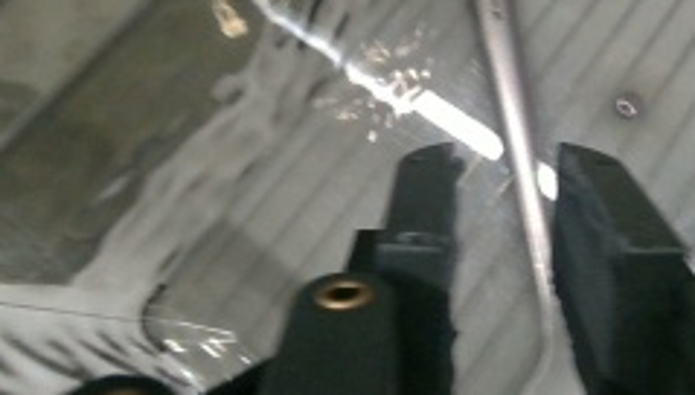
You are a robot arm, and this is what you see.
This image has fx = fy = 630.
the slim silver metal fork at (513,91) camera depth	0.172 metres
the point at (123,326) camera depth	0.174 metres
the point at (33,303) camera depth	0.129 metres
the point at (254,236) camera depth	0.180 metres
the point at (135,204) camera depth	0.151 metres
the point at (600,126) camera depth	0.167 metres
